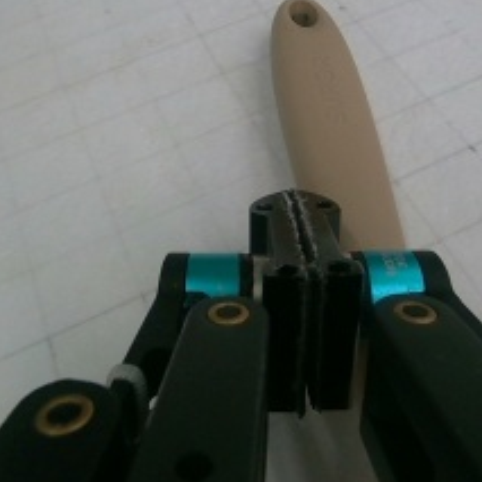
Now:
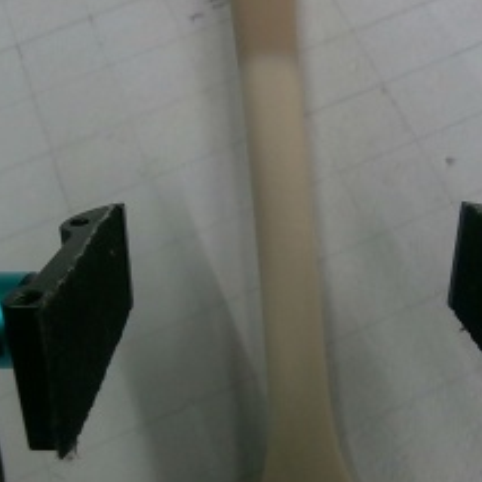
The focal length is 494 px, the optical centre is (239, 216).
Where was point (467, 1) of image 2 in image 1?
out of view
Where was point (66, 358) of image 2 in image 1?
on the gripper
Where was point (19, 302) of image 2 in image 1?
on the gripper
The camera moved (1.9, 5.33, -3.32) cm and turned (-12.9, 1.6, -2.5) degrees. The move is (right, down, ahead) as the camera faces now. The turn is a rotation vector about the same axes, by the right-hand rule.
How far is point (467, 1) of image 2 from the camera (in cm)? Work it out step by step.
Match in image 1: out of view, so can't triangulate
Estimated depth ≈ 14.7 cm
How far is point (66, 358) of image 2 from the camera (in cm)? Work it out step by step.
Match in image 1: it moves with the camera, so can't triangulate
Estimated depth ≈ 6.8 cm
